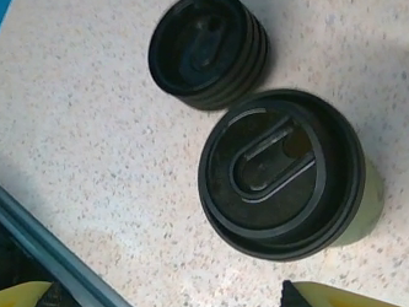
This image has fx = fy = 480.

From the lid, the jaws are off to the left as seen in the photo.
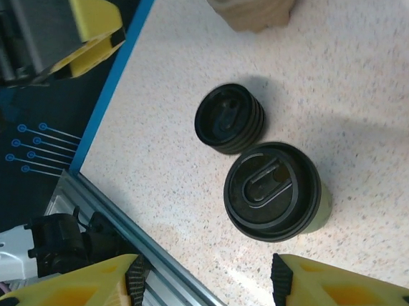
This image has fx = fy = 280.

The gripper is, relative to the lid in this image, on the left.
